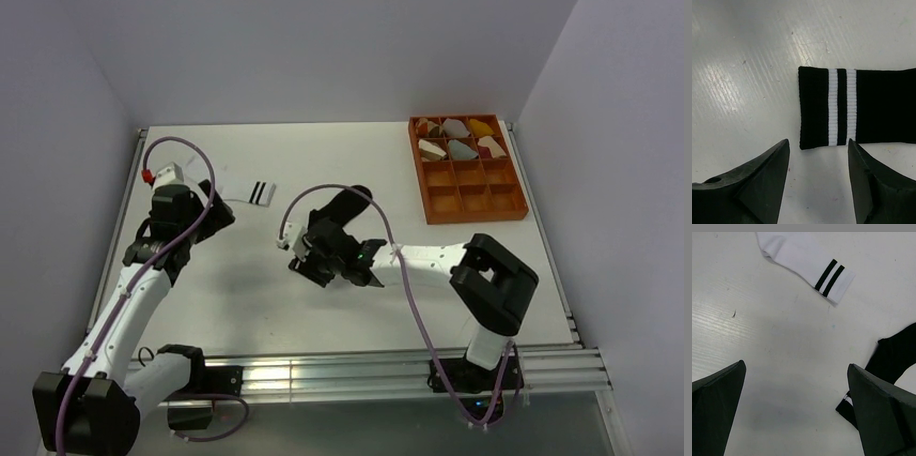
Query: Left or right: where is the black sock at x=861, y=108 relative to the jaws?
A) right
B) left
Result: A
